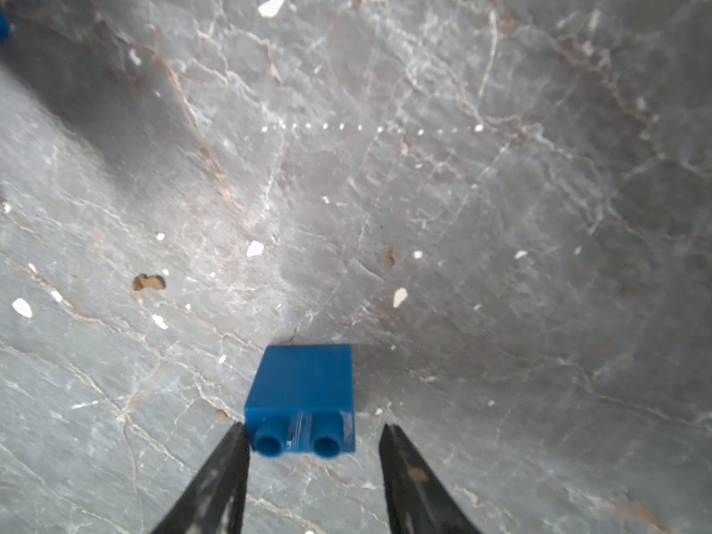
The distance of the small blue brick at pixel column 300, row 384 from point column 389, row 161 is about seven centimetres.
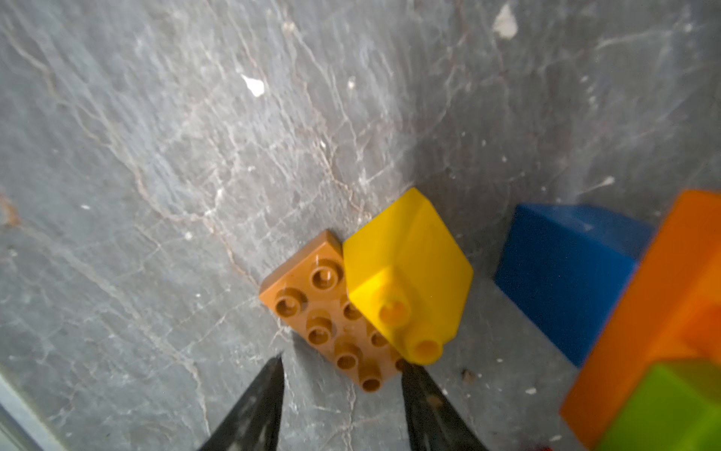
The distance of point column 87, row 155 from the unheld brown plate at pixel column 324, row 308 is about eight centimetres.
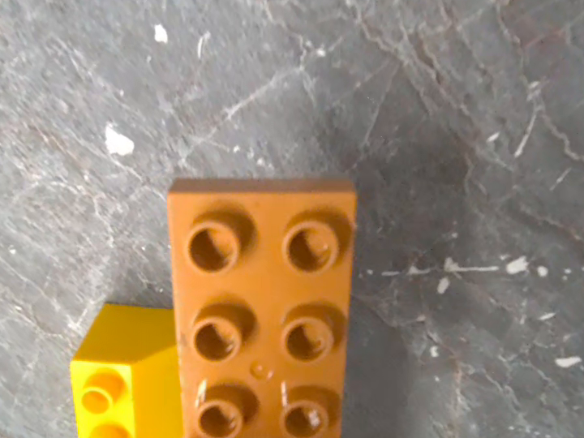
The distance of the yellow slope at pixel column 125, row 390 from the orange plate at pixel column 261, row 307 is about six centimetres.
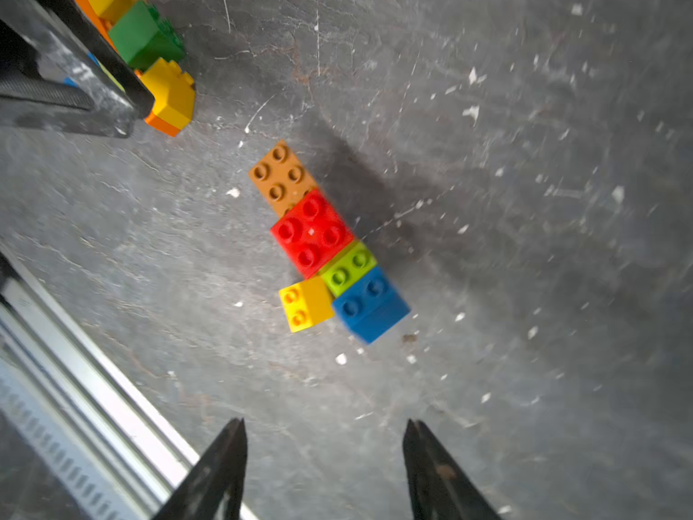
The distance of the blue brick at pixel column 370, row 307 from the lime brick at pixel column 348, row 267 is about two centimetres.
